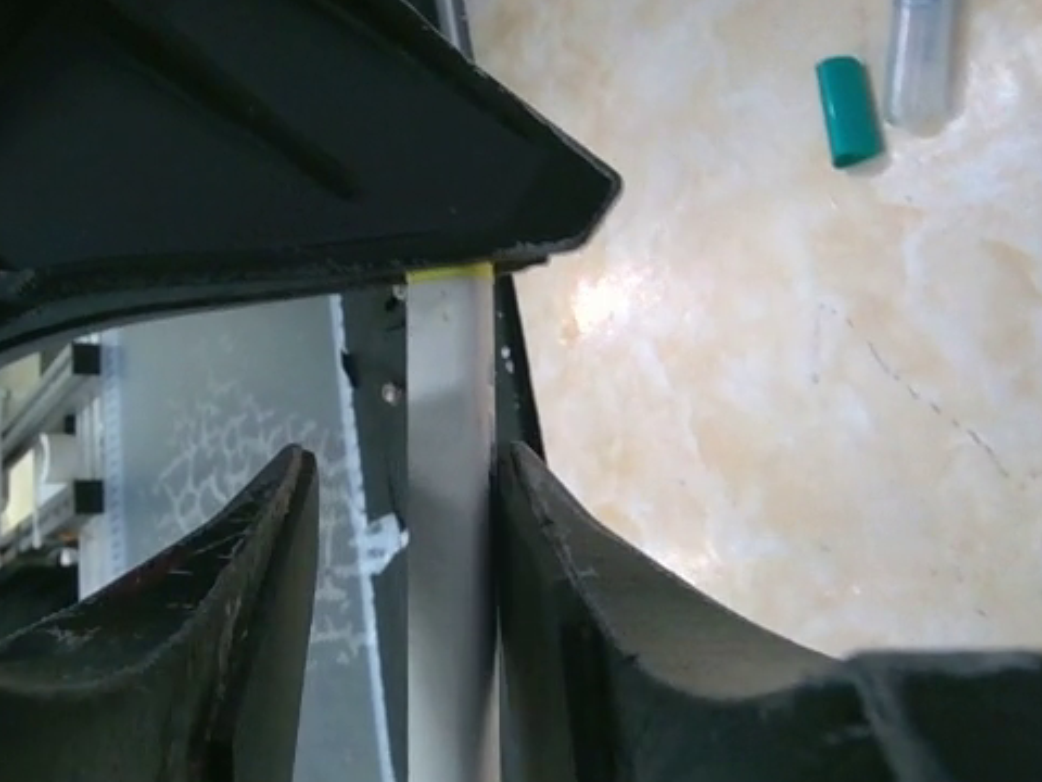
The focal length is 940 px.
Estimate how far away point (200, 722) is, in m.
0.063
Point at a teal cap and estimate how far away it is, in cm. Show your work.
Pixel: (849, 116)
Opposite edges: (840, 58), (858, 161)
Apparent span = sqrt((858 - 840)**2 + (161 - 58)**2) = 105 px
Real span ~ 3.1 cm
Distance from the camera = focal length * real span / apparent span = 940 * 3.1 / 105 = 27.8 cm
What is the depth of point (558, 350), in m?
0.364
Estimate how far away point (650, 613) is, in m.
0.082
